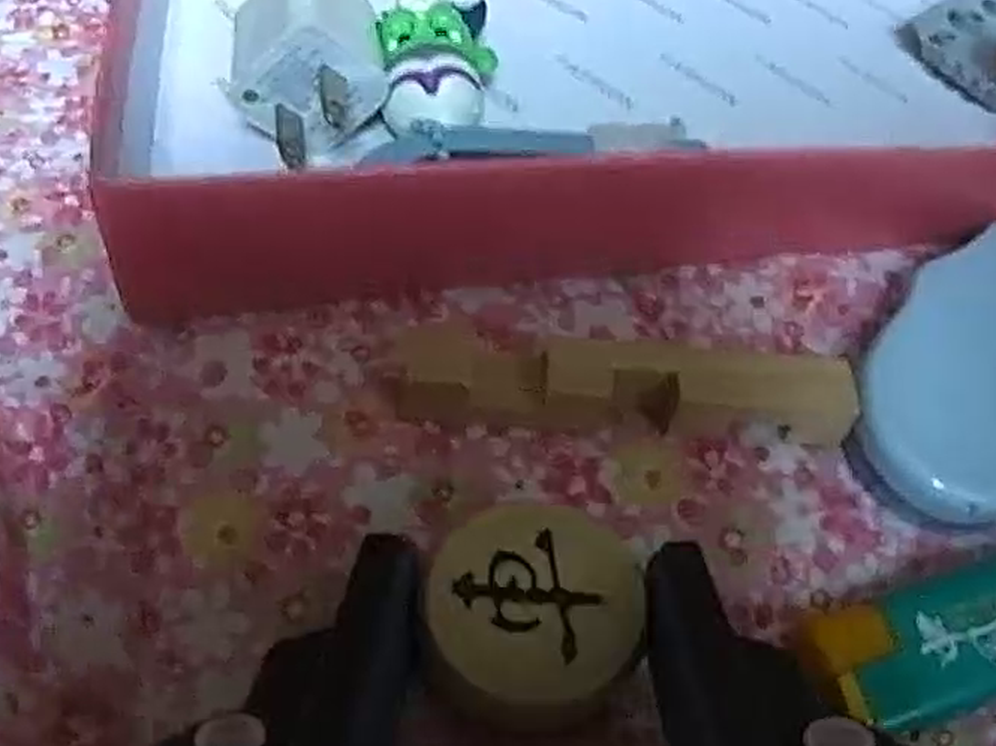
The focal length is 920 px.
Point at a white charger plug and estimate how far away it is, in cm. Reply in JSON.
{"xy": [300, 41], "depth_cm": 17.0}
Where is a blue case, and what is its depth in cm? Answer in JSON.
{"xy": [965, 385], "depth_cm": 16.4}
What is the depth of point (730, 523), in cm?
15.6
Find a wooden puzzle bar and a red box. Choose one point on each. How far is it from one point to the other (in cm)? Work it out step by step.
Wooden puzzle bar: at (637, 378), depth ~ 16.0 cm
Red box: at (665, 202), depth ~ 16.7 cm
Offset in the image plane ~ 3.2 cm
Depth offset = 16.7 - 16.0 = 0.7 cm
Total distance = sqrt(offset in the image plane**2 + depth offset**2) = sqrt(3.2**2 + 0.7**2) = 3.3 cm
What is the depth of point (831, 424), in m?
0.159
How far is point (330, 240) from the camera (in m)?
0.153
